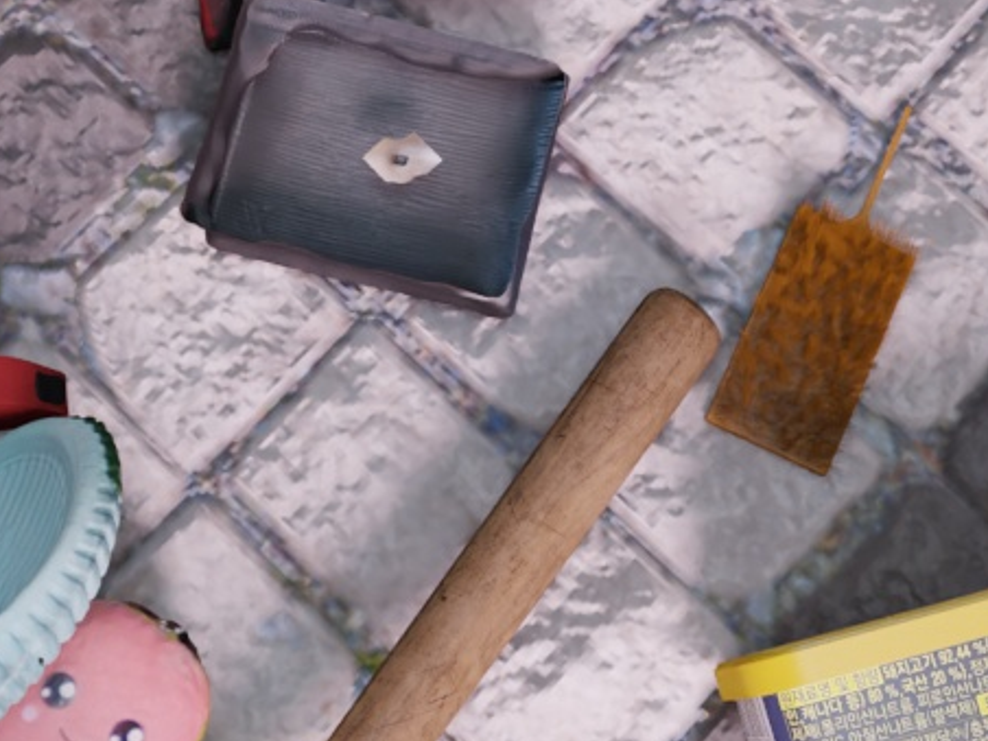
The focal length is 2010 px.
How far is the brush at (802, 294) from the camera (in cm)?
66.5
